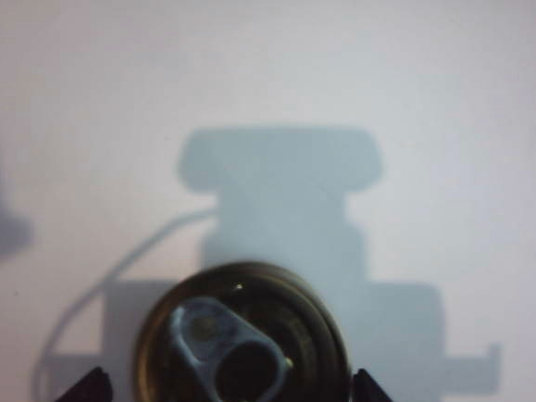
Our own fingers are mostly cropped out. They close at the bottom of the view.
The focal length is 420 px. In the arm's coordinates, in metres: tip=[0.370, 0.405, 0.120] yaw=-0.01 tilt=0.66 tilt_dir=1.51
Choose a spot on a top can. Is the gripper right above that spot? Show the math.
Top can: at (242, 363)
Spot straight below the gripper: (236, 373)
Gap right in the image: about 0.001 m
Gap up in the image: about 0.003 m
Image right, in the arm's axes = (cos(yaw), sin(yaw)) = (cos(-0.01), sin(-0.01)) = (1.000, -0.010)
Image up, in the arm's axes = (-sin(yaw), cos(yaw)) = (0.010, 1.000)
Move = gap right * image right + gap up * image up = 0.001 * (1.000, -0.010) + 0.003 * (0.010, 1.000) = (0.001, 0.003) m
New position = tip + move = (0.370, 0.405) + (0.001, 0.003) = (0.371, 0.408) m
Length of the move = sqrt(0.001^2 + 0.003^2) = 0.003 m
Lined up (within 0.02 m)? 0.003 < 0.02, so yes
